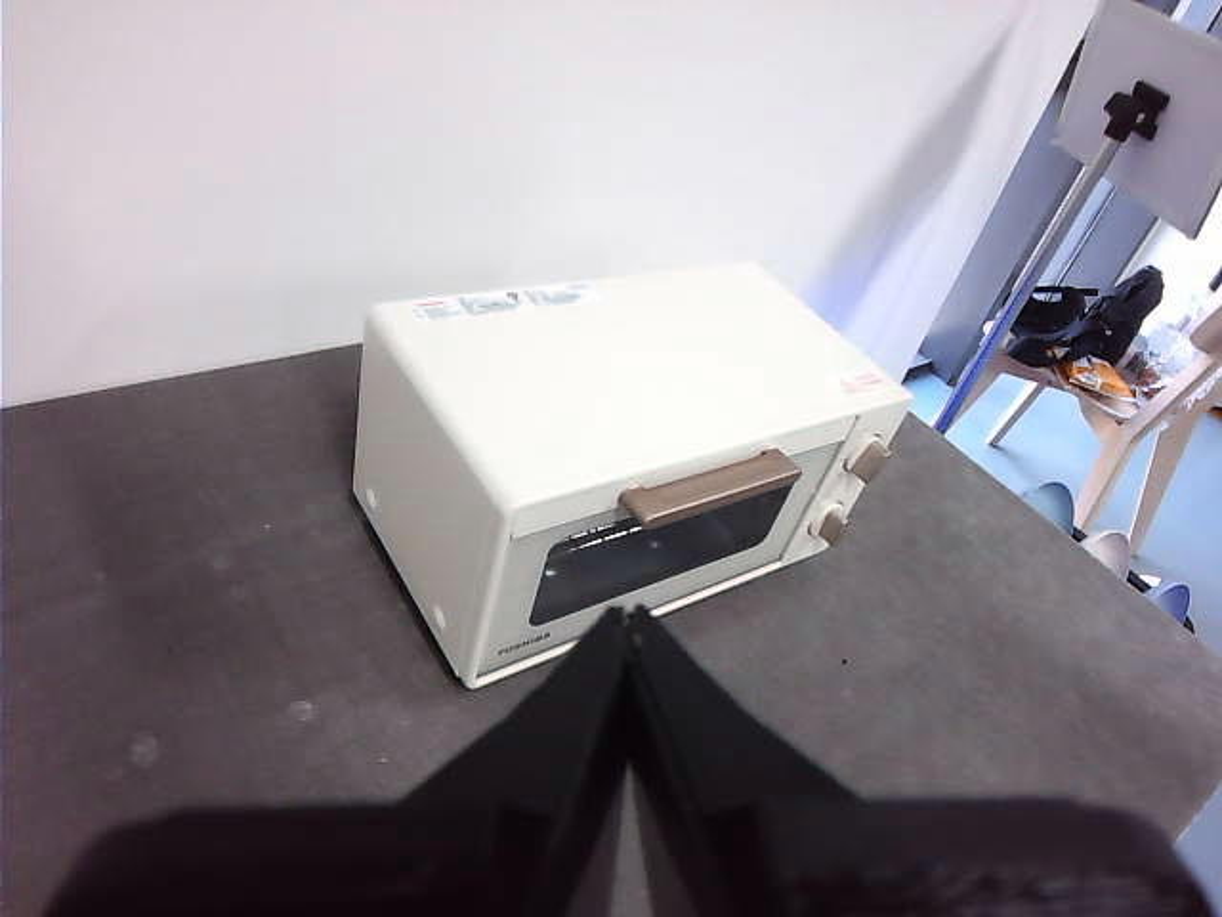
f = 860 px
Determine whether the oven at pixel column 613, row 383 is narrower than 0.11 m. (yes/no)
No

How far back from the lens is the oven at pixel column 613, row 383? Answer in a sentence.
From the viewpoint of this photo, the oven at pixel column 613, row 383 is 0.573 m away.

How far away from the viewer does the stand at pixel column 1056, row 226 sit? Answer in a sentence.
The z-distance from the camera to the stand at pixel column 1056, row 226 is 1.197 m.

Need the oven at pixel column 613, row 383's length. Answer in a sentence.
End to end, the oven at pixel column 613, row 383 spans about 0.395 m.

